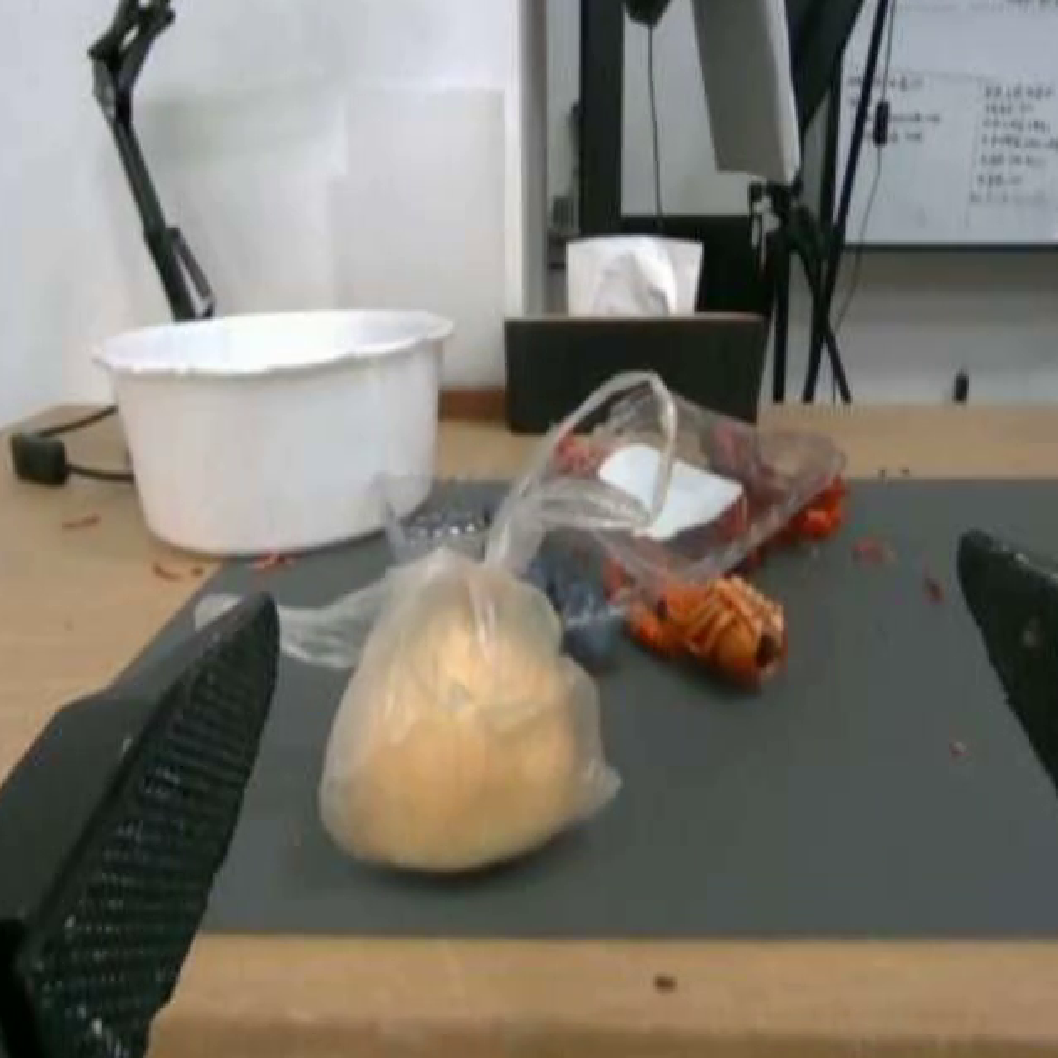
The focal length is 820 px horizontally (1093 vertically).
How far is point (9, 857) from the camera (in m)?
0.071
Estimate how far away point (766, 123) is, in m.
1.293
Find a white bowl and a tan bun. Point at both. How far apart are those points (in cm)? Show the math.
White bowl: at (262, 420), depth ≈ 45.8 cm
Tan bun: at (459, 759), depth ≈ 24.0 cm
Offset across the image ≈ 16.2 cm
Depth offset = 45.8 - 24.0 = 21.8 cm
Total distance = √(offset across the image² + depth offset²) = √(16.2² + 21.8²) = 27.2 cm
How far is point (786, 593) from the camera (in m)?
0.440
